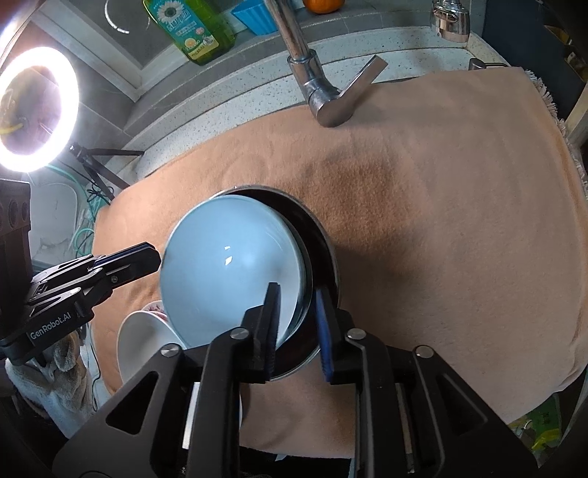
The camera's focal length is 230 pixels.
Looking at this photo, what's the depth of the pale blue plate at (220, 272)? Roughly is fine. Spell it out.
=> sixteen centimetres
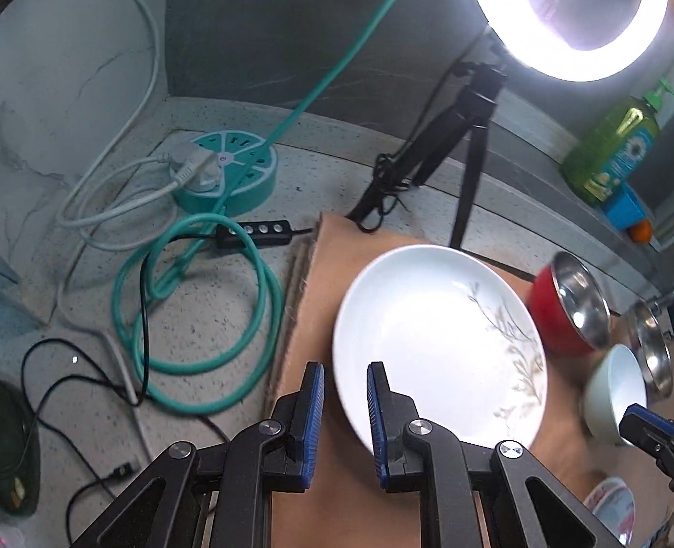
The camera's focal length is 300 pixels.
Looking at this photo, what's the depth of the spot at (572, 370)? Roughly is fine. Spell it out.
=> twenty-three centimetres
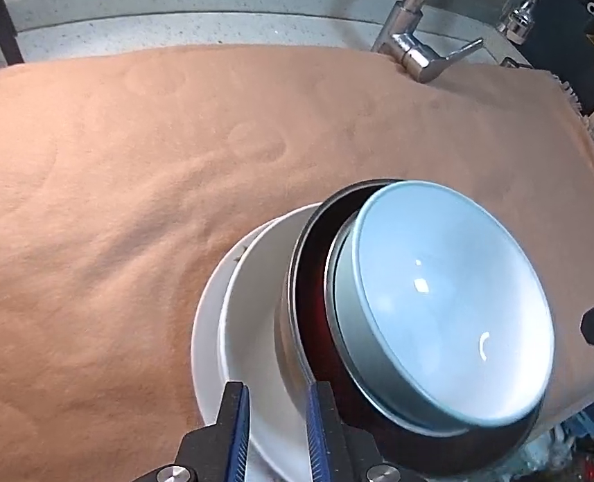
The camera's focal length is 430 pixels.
Looking at this photo, what's the depth of the white plate at (208, 370)? Roughly is fine. Spell it out.
=> twenty centimetres
